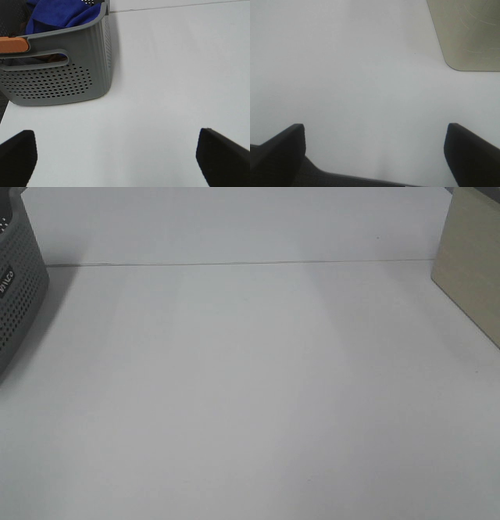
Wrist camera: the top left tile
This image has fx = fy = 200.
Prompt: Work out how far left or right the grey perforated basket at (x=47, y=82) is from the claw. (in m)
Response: It's 0.128 meters to the left.

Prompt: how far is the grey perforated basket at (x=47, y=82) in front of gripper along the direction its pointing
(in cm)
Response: Around 26.9 centimeters forward.

